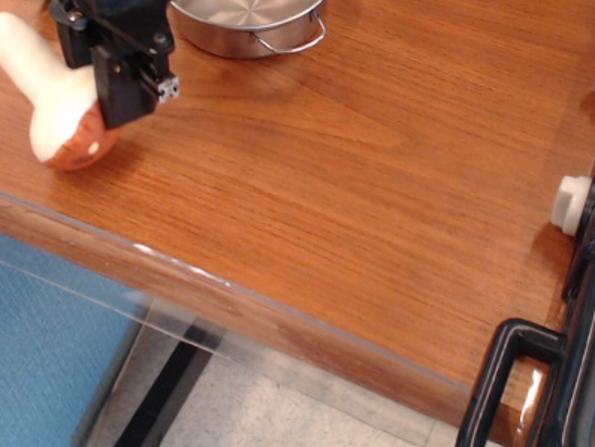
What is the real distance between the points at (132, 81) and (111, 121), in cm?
2.8
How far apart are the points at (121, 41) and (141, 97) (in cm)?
4.2
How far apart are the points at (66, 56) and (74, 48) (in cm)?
0.9
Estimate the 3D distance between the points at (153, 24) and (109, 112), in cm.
5.6
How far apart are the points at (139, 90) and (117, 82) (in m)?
0.026
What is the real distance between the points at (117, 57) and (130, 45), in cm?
0.8
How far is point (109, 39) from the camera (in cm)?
41.6
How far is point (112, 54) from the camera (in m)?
0.402
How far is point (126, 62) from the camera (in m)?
0.406
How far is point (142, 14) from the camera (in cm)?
40.2
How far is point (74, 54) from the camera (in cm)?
43.6
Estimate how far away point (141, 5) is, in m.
0.407
